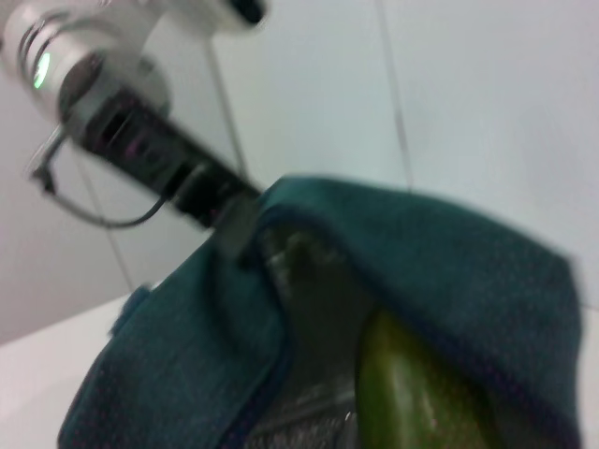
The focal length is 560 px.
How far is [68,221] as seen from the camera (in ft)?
4.791

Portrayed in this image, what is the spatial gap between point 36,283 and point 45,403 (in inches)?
39.36

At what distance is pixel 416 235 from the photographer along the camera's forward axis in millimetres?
183

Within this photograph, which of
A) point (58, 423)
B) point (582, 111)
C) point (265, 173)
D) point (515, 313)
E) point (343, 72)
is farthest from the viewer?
point (265, 173)

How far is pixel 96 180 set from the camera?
144.5 cm

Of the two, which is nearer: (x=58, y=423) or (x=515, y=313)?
(x=515, y=313)

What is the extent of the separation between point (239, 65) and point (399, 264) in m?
1.156

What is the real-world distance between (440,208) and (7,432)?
0.540m

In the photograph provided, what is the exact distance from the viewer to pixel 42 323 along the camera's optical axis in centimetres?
153.1

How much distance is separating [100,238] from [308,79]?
0.890 meters

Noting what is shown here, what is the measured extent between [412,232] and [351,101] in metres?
0.589

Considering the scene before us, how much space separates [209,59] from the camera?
142.3 cm

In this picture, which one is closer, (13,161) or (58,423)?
(58,423)

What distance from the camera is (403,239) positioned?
0.181m

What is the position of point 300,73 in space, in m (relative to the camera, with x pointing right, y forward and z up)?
(-0.007, 0.850, 0.230)

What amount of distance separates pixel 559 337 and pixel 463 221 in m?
0.045

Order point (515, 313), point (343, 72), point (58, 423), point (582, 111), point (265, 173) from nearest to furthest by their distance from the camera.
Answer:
point (515, 313) < point (582, 111) < point (58, 423) < point (343, 72) < point (265, 173)

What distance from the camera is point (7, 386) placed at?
63.4cm

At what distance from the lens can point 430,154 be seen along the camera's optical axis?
633 millimetres

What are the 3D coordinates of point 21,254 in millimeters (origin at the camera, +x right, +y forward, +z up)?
(-723, 1453, -71)

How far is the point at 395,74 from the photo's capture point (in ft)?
2.080

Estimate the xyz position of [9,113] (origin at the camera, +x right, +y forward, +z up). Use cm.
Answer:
(-69.3, 134.0, 26.6)

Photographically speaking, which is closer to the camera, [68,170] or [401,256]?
[401,256]
